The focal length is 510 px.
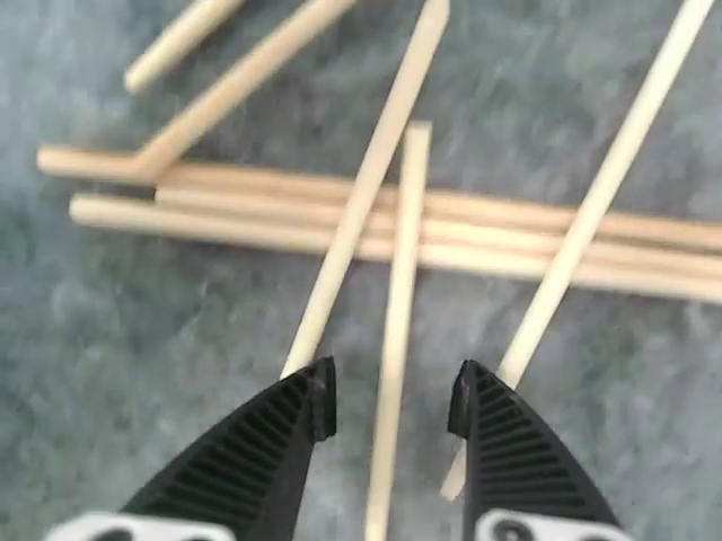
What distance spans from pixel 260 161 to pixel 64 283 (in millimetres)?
59

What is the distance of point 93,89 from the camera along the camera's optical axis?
0.393 feet

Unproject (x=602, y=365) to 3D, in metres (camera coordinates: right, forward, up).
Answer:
(0.064, 0.143, -0.026)

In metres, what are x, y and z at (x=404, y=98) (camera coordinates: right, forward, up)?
(0.007, 0.122, 0.042)

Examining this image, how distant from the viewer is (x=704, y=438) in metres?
0.151

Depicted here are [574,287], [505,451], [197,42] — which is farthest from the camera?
[574,287]

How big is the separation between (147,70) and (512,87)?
8.6 cm

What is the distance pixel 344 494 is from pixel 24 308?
3.90 inches

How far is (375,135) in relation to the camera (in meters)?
0.123

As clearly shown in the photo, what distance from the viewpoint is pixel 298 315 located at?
13.6 cm

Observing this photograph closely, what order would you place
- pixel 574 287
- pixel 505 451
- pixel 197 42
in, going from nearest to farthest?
pixel 505 451, pixel 197 42, pixel 574 287

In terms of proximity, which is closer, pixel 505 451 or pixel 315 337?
pixel 505 451

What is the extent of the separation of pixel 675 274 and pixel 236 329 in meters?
0.118

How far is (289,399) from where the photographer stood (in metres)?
0.108

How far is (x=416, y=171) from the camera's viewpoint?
0.124 m

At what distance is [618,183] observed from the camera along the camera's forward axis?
0.128m

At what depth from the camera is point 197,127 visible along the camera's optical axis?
0.120 meters

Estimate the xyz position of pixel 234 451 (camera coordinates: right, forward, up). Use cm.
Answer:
(-2.5, 9.2, -3.2)

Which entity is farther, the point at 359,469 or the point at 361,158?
the point at 359,469

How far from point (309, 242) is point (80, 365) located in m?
0.069

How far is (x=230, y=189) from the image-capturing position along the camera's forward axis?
124 mm

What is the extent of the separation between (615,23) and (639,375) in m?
0.094

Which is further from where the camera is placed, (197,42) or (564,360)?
(564,360)
